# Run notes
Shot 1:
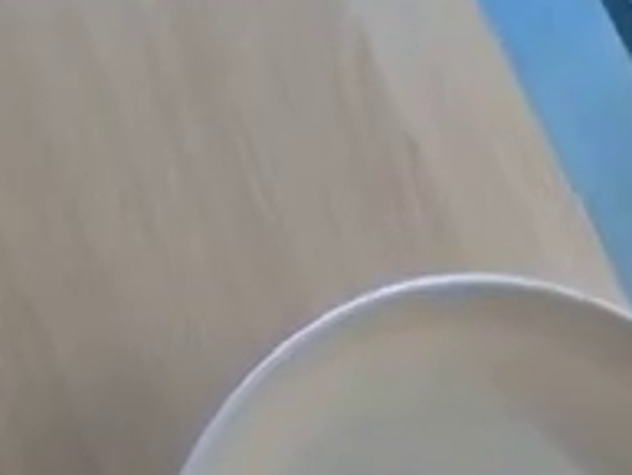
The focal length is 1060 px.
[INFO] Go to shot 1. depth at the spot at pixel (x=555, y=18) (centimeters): 193
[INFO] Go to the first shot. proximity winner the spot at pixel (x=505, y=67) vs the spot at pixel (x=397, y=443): spot at pixel (x=397, y=443)
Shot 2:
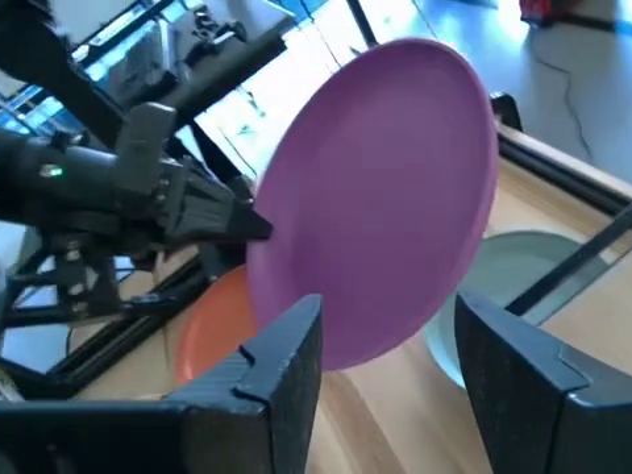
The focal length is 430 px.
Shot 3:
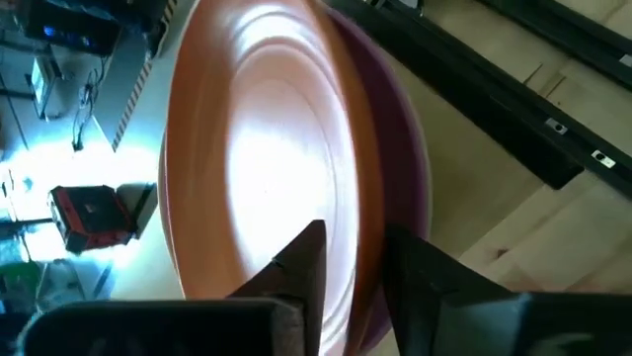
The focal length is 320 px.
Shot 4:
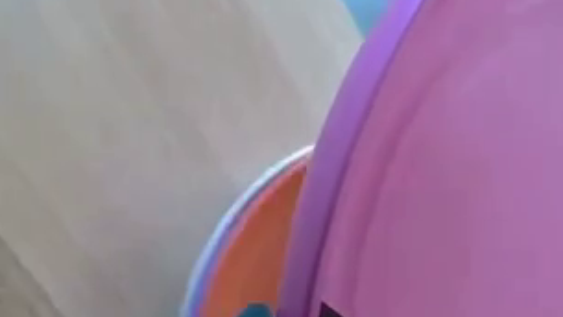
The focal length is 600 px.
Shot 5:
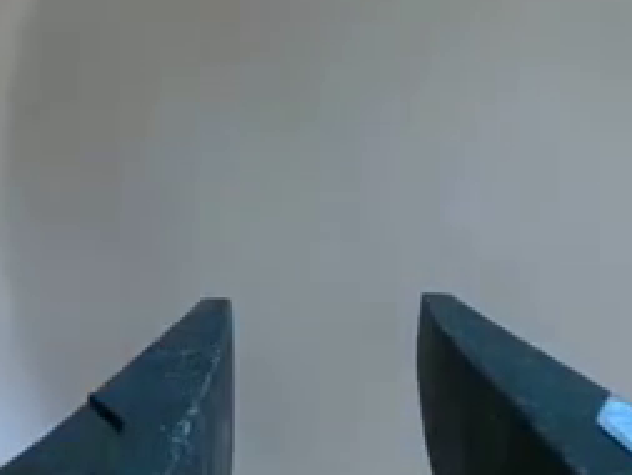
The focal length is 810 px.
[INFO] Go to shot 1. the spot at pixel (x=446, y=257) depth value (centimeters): 31
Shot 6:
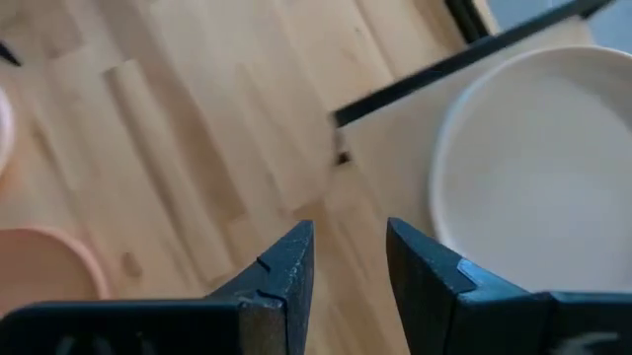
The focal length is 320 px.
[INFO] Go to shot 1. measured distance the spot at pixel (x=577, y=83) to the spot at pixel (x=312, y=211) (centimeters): 166
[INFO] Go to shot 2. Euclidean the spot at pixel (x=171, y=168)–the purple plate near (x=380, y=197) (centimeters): 13
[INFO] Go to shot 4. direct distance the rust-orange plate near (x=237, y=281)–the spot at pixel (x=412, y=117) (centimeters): 11
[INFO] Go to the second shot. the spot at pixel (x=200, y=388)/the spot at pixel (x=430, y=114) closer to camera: spot at pixel (x=200, y=388)
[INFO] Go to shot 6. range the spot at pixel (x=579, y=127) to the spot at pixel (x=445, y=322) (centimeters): 24
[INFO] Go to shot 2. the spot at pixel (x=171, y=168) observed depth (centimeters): 27
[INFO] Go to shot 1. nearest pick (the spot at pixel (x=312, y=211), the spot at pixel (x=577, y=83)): spot at pixel (x=312, y=211)
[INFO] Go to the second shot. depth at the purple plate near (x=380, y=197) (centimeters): 25
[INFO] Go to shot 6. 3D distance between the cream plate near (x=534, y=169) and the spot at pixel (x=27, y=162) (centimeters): 52
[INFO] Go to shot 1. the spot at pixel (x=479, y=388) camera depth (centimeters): 27
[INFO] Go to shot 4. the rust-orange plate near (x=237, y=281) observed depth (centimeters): 22
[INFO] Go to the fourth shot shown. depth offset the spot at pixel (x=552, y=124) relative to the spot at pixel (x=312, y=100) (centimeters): -14
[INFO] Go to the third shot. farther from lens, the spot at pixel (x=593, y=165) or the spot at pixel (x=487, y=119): spot at pixel (x=593, y=165)
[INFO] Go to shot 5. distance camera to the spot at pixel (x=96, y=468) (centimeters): 6
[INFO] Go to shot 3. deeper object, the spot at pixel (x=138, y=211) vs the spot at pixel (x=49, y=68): spot at pixel (x=49, y=68)
